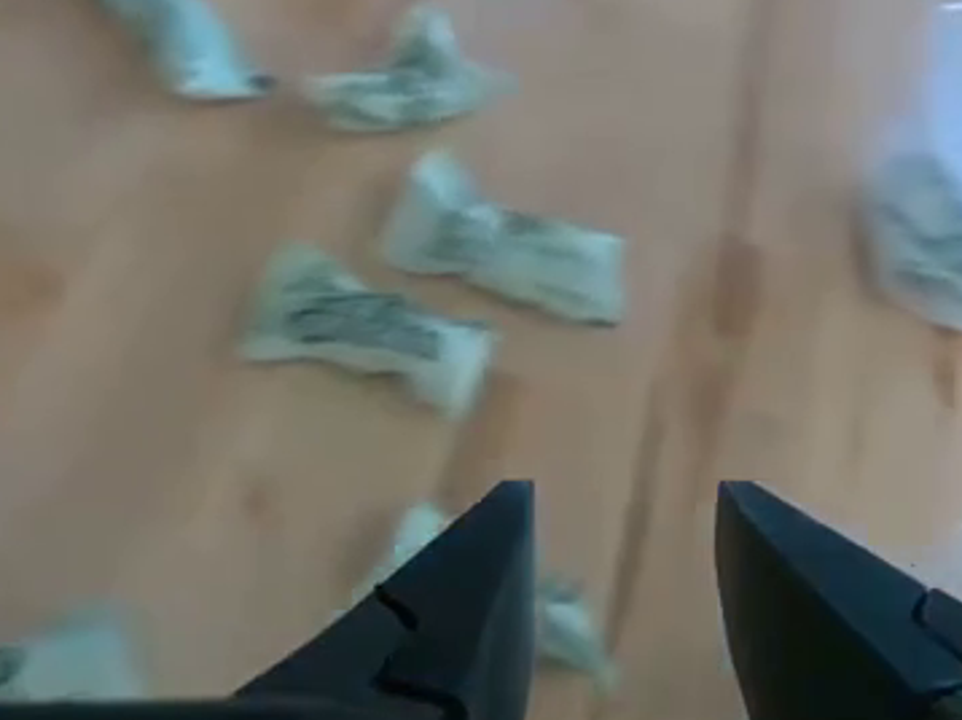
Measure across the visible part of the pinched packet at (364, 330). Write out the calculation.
Actual span ≈ 5.2 cm
Endpoints: (259, 297), (487, 369)
Span in pixels = √((487 − 259)² + (369 − 297)²) = 239 px
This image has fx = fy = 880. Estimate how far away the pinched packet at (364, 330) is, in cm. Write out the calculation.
Distance = focal length × actual span / span in pixels = 880 × 5.2 / 239 = 19.1 cm
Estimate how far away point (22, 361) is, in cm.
17.4
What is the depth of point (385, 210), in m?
0.213
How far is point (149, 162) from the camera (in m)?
0.200
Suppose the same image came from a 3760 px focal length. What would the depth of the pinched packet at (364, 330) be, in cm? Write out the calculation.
Distance = focal length × actual span / span in pixels = 3760 × 5.2 / 239 = 81.8 cm
